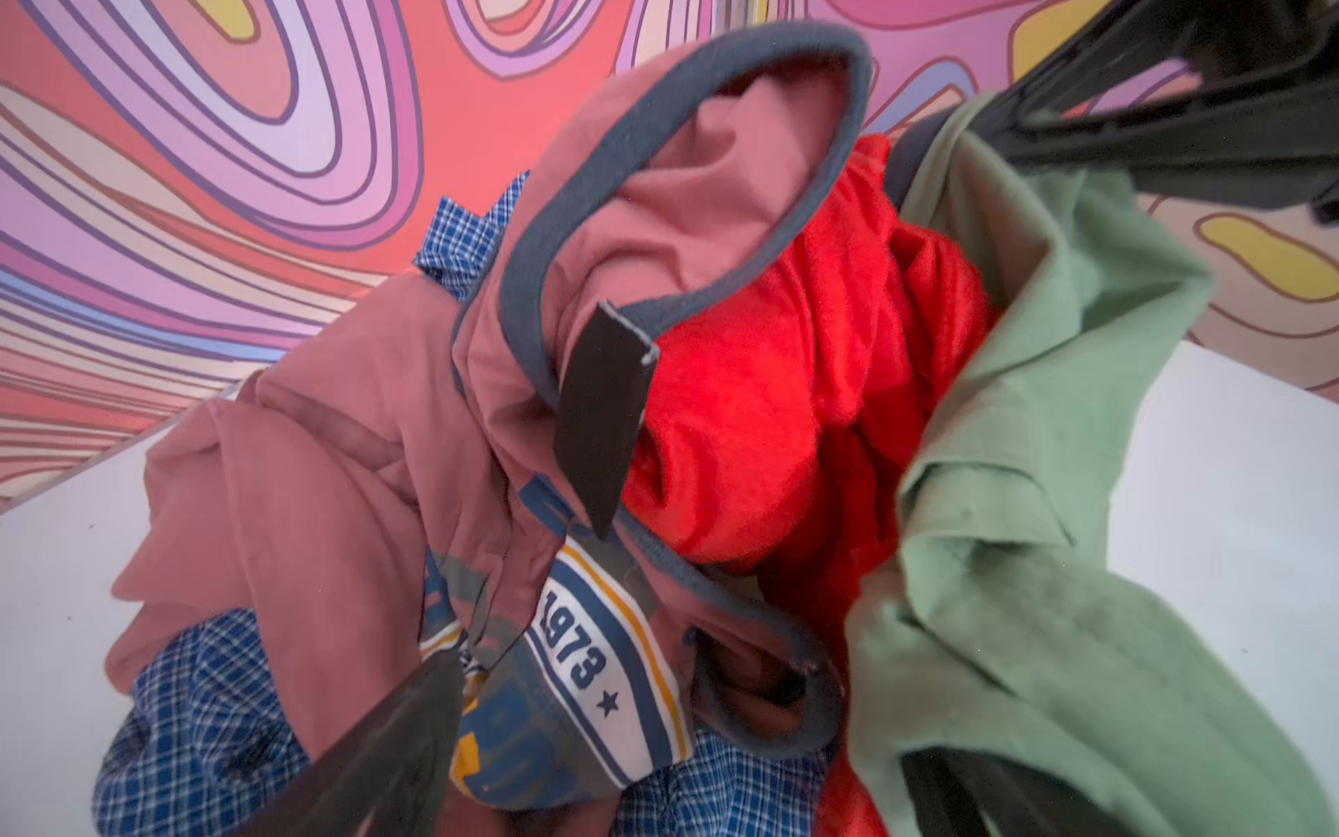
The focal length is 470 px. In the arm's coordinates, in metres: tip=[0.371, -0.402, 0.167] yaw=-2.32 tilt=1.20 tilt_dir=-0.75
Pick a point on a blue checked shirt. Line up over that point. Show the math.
Blue checked shirt: at (206, 754)
Where the gripper would land: (672, 744)
Offset right in the image: about -0.144 m
Offset up in the image: about 0.000 m
Image right, in the arm's axes = (cos(yaw), sin(yaw)) = (cos(-2.32), sin(-2.32)) = (-0.681, -0.732)
Image up, in the arm's axes = (-sin(yaw), cos(yaw)) = (0.732, -0.681)
Move = offset right * image right + offset up * image up = -0.144 * (-0.681, -0.732) + 0.000 * (0.732, -0.681) = (0.098, 0.105) m
Goal = tip + move = (0.371, -0.402) + (0.098, 0.105) = (0.469, -0.297) m
Length of the move = sqrt(0.098^2 + 0.105^2) = 0.144 m
Lined up already (within 0.02 m)? 0.144 >= 0.02, so no
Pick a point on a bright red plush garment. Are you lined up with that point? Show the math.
Bright red plush garment: at (802, 381)
Where the gripper would land: (672, 744)
Offset right in the image: about 0.035 m
Offset up in the image: about 0.060 m
Image right, in the arm's axes = (cos(yaw), sin(yaw)) = (cos(-2.32), sin(-2.32)) = (-0.681, -0.732)
Image up, in the arm's axes = (-sin(yaw), cos(yaw)) = (0.732, -0.681)
Move = offset right * image right + offset up * image up = 0.035 * (-0.681, -0.732) + 0.060 * (0.732, -0.681) = (0.020, -0.066) m
Goal = tip + move = (0.371, -0.402) + (0.020, -0.066) = (0.391, -0.468) m
Length of the move = sqrt(0.020^2 + (-0.066)^2) = 0.069 m
Lined up (within 0.02 m)? 0.069 >= 0.02, so no
